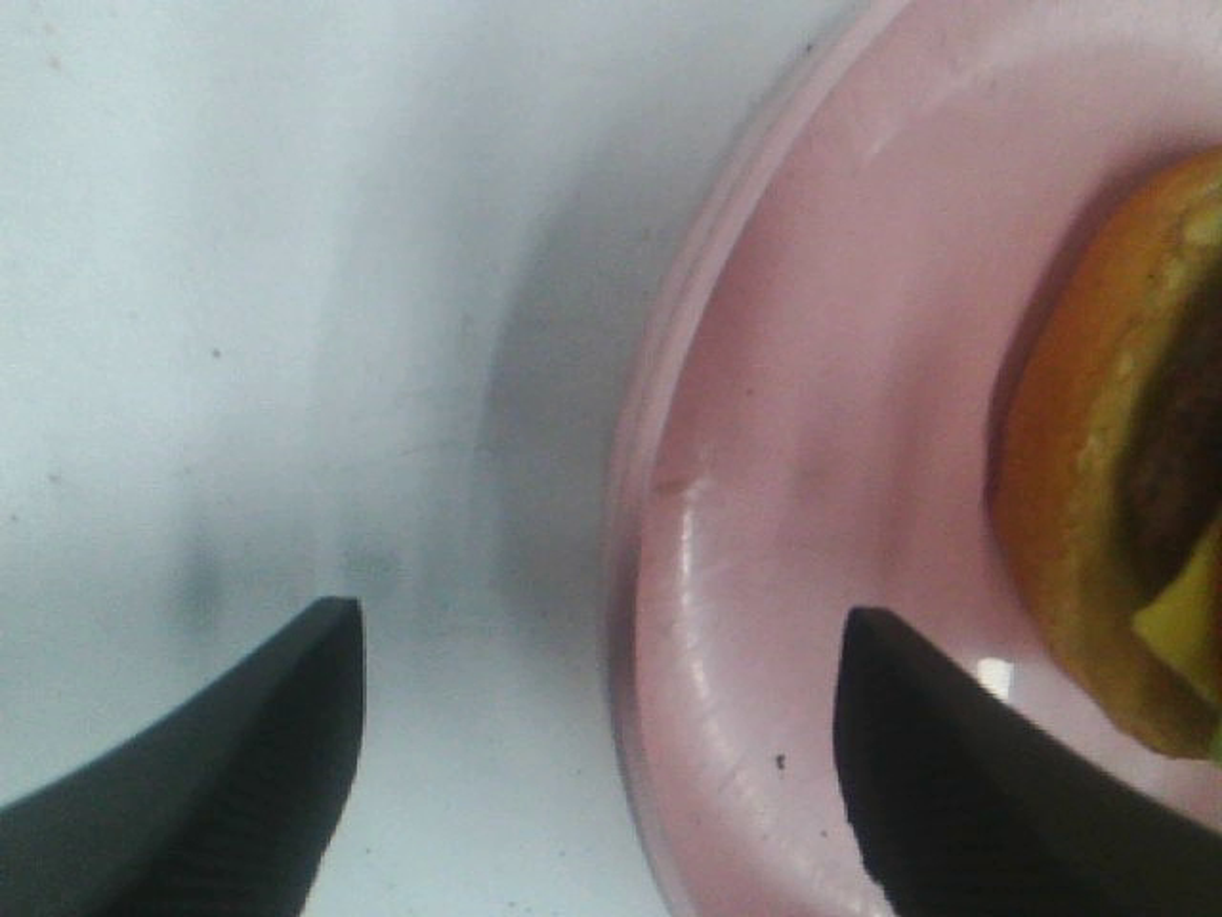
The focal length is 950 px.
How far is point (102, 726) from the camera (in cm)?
12.2
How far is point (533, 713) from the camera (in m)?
0.144
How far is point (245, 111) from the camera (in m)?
0.118
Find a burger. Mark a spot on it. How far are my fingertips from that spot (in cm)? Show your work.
Where the fingertips would meet: at (614, 672), depth ≈ 12.0 cm
Burger: at (1117, 480), depth ≈ 13.4 cm
Ahead = object depth − fingertip depth = 13.4 − 12.0 = 1.4 cm
Right of the fingertips ≈ 7.0 cm
Down from the fingertips ≈ -2.3 cm
Straight-line distance = √(ahead² + right² + down²) = √(1.4² + 7.0² + (-2.3)²) = 7.5 cm
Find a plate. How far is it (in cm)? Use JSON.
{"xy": [802, 480], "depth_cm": 14.4}
